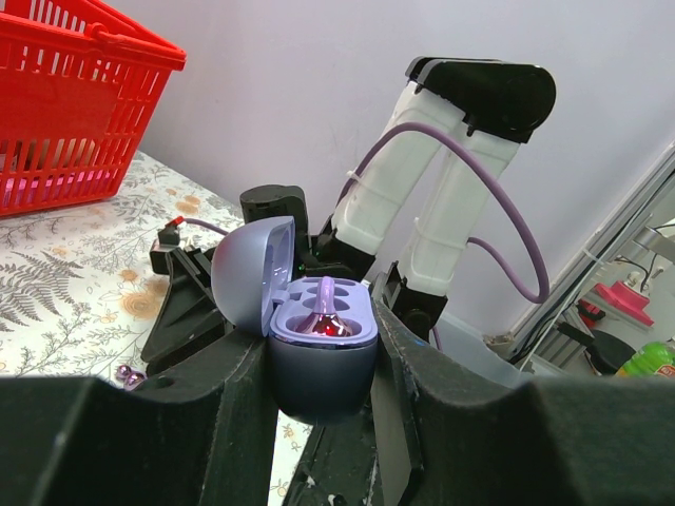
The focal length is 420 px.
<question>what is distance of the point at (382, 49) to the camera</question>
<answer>69.7 centimetres</answer>
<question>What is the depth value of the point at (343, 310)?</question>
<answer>11.3 centimetres</answer>
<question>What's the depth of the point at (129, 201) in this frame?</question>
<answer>64.7 centimetres</answer>
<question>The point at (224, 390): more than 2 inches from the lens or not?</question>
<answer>Yes</answer>
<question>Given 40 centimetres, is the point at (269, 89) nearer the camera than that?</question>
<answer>No</answer>
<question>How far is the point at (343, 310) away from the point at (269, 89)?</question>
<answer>73.8 centimetres</answer>
